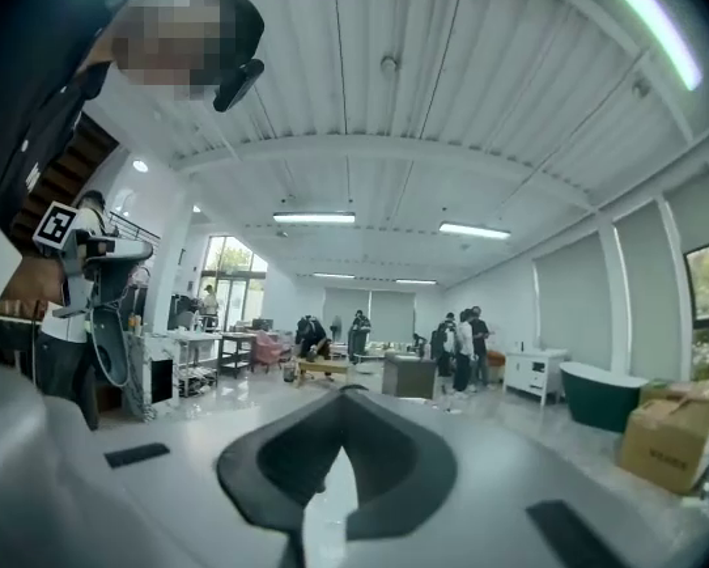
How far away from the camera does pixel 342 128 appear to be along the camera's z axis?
1.614 metres

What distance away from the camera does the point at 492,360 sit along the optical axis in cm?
342.5

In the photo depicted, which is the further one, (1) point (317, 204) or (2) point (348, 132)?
(1) point (317, 204)

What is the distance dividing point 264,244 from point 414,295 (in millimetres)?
3802

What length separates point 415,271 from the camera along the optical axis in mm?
4853

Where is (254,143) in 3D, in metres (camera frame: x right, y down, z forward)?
(-0.997, -1.466, 1.660)

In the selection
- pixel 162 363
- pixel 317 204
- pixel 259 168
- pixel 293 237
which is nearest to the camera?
pixel 162 363

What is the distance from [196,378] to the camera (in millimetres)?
1969

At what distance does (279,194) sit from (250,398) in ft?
9.375

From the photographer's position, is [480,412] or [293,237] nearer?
[480,412]

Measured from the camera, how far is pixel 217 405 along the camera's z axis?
5.781ft

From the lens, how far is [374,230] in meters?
3.524

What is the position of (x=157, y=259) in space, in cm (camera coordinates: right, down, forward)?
(-228.3, -32.2, 168.8)

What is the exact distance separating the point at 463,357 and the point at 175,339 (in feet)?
13.321

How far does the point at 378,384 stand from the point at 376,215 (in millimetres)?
3072

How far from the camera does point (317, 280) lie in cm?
472.5

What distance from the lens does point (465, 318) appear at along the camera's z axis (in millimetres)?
3311

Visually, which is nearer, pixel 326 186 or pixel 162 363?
pixel 162 363

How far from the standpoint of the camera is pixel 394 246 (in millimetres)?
4196

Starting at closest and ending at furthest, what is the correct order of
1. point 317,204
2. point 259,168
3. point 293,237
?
1. point 259,168
2. point 317,204
3. point 293,237

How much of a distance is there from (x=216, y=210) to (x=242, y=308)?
2.437 meters

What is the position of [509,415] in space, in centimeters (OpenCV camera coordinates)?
(205.4, 166.2, 190.8)

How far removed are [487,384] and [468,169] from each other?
3725 millimetres
